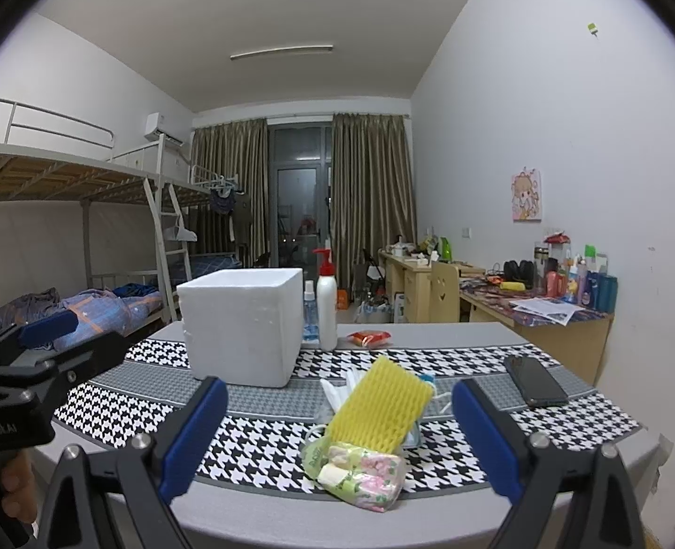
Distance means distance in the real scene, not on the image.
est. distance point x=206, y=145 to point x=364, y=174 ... 249 cm
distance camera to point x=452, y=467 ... 23 cm
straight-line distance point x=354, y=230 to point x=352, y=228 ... 4 cm
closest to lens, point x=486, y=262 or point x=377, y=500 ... Point x=377, y=500
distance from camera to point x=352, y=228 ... 400 cm
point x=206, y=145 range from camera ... 384 cm
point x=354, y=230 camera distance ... 400 cm
